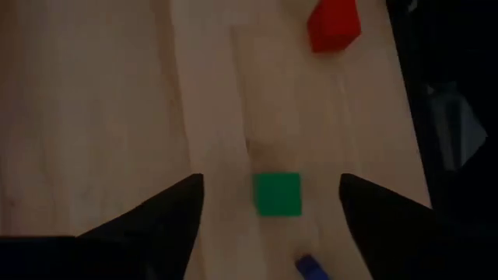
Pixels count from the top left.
Question: In a 180-degree rotated copy of this photo, is the gripper to the left of the red cube at [333, 25]?
Answer: no

Question: If the red cube at [333, 25] were pushed directly toward the centre of the photo, which way would it move in the image, right or left?
Answer: left

